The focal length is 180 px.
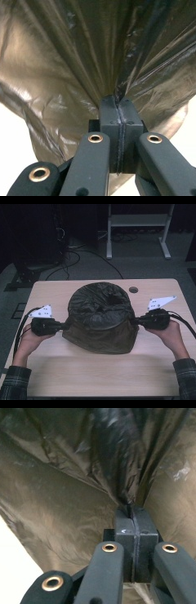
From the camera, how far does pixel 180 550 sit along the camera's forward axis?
69mm

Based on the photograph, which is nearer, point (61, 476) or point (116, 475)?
point (116, 475)

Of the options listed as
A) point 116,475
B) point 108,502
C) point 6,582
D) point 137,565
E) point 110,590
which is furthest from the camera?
point 6,582

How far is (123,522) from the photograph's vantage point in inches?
3.57

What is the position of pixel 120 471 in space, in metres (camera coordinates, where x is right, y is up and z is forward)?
(0.013, 0.019, 0.101)

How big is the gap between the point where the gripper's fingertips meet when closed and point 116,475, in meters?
0.03

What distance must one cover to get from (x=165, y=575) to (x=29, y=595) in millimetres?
44

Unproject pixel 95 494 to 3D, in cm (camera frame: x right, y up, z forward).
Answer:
(-0.2, 1.1, 16.8)

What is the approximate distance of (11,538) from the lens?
0.26 meters

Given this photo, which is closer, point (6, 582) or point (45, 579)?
point (45, 579)

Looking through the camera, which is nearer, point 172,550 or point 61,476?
point 172,550

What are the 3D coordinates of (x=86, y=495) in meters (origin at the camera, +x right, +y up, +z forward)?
(-0.011, 0.010, 0.170)

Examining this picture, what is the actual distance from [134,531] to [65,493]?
10.4 centimetres

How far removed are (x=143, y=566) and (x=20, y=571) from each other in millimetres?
195

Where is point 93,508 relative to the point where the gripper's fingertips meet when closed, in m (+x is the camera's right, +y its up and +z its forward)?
(-0.021, 0.007, 0.059)

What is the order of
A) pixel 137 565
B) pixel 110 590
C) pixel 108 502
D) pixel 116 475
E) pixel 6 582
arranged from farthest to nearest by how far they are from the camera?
pixel 6 582 > pixel 108 502 > pixel 116 475 > pixel 137 565 > pixel 110 590

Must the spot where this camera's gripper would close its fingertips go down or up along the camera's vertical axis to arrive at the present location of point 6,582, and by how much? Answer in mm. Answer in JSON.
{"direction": "down", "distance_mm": 84}

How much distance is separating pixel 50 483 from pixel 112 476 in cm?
8.5

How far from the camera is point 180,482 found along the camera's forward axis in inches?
6.36

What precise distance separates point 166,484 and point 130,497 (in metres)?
0.07

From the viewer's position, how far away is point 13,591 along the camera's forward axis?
0.698 feet

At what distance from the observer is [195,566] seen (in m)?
0.06

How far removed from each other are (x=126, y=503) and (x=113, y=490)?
0.039ft

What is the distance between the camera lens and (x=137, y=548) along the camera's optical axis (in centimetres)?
8.0

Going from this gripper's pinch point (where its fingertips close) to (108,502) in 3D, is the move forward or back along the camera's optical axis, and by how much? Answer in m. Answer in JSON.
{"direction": "forward", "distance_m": 0.056}

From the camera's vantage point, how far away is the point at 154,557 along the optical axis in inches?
2.79

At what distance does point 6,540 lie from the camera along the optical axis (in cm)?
26.2
